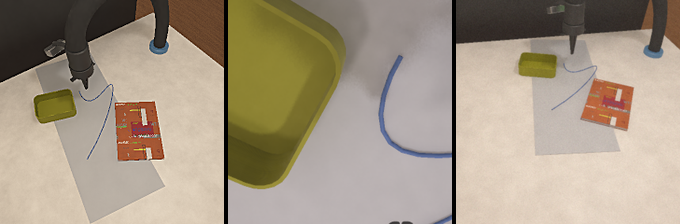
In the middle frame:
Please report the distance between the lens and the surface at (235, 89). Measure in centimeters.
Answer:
22.0cm
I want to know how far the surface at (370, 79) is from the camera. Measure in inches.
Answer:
8.3in
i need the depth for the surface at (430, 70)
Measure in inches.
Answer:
8.1in
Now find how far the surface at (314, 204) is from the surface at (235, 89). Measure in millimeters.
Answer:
109mm
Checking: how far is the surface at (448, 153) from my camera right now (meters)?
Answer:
0.225m
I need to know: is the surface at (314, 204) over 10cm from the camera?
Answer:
yes
